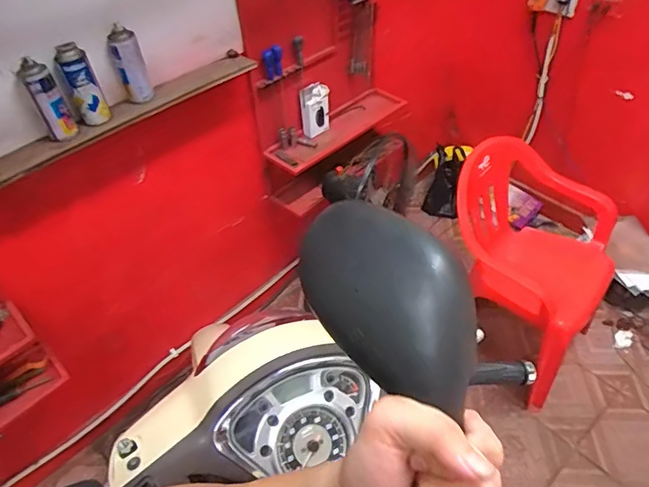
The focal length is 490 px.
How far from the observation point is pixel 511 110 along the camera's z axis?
6.817 ft

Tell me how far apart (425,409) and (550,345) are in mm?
1340

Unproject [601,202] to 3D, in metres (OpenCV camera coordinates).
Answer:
(0.850, -0.126, 1.502)

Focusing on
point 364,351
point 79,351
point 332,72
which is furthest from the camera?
point 332,72

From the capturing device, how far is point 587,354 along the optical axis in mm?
1829

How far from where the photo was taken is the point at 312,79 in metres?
1.546

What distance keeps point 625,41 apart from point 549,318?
40.09 inches

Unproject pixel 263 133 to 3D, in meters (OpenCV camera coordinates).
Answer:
(-0.186, -0.336, 1.501)

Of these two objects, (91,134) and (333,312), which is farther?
(91,134)

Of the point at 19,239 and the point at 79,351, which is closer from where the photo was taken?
the point at 19,239

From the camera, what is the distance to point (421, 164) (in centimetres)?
232.4

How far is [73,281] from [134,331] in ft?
1.048

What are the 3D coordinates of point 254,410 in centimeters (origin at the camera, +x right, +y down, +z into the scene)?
(-7.6, 18.1, 53.1)

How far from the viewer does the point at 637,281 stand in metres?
1.750

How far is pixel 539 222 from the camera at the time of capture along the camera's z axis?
7.163 ft

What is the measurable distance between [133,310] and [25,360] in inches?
13.68

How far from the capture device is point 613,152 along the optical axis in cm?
185.9

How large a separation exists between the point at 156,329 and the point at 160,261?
0.800 ft

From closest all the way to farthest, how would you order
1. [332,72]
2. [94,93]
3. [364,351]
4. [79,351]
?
[364,351]
[94,93]
[79,351]
[332,72]

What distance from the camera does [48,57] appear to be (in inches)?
39.43

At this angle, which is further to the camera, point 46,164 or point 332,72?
point 332,72

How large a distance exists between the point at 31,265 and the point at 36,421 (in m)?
0.479

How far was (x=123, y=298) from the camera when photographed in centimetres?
152.0
